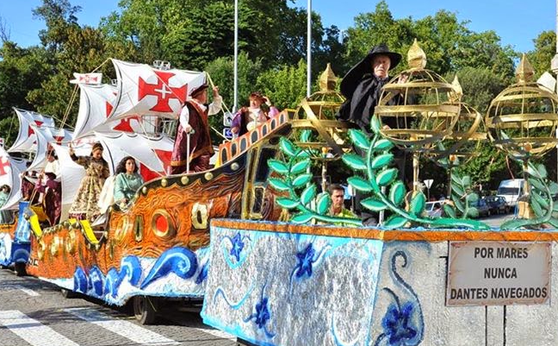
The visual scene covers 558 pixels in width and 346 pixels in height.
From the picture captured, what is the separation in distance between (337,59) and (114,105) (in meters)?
41.5

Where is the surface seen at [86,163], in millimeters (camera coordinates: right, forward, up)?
(-3437, 13728, 169)

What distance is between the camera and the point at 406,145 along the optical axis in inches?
194

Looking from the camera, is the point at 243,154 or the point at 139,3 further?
the point at 139,3

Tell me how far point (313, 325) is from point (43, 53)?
58.4 metres

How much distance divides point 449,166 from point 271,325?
1.85m

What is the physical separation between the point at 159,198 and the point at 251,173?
111 centimetres

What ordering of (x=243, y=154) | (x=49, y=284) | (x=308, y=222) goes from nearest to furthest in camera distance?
1. (x=308, y=222)
2. (x=243, y=154)
3. (x=49, y=284)

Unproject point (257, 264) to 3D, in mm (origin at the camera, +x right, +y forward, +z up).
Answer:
(-173, 6061, -718)

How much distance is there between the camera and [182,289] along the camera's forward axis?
8.82 meters

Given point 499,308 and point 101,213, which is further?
point 101,213

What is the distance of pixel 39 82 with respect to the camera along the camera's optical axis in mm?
51546

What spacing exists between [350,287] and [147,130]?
1780 cm

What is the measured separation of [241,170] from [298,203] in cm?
321

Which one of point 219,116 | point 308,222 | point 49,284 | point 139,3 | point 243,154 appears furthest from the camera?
point 139,3

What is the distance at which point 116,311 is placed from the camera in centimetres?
1109

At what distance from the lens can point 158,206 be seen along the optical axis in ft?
29.3

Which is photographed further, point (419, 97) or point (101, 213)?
point (101, 213)

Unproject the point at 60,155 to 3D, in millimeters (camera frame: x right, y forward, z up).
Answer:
(-4578, 16116, 361)

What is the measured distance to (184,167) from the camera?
9.46 meters

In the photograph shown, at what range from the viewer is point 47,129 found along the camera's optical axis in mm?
27225

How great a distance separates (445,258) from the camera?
4403mm

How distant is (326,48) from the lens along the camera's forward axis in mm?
60942
